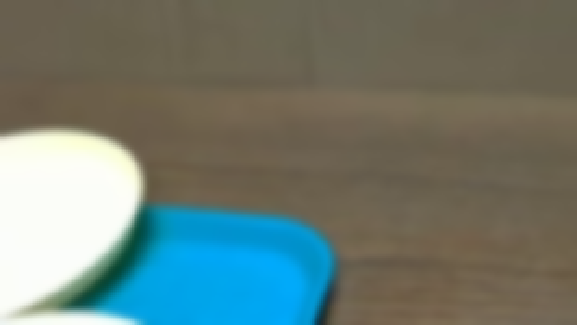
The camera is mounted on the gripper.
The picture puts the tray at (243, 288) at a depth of 39 cm.
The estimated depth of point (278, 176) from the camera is 50 cm.
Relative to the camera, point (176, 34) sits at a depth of 66 cm.
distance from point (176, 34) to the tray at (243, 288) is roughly 35 cm
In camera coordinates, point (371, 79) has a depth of 62 cm.
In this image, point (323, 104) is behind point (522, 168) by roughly 13 cm.
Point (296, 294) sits 38 cm from the camera.
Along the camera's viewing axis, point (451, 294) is 37 cm out.
